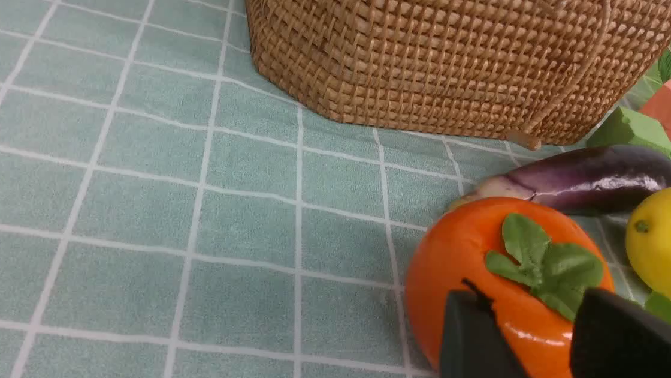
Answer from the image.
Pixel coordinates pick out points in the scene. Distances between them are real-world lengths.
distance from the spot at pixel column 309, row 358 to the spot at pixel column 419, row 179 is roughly 5 in
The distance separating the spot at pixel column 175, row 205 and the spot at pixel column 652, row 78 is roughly 19 in.
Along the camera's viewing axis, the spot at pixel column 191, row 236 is 9 in out.
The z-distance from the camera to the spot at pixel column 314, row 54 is 12 in.
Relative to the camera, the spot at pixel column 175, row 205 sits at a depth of 9 in.
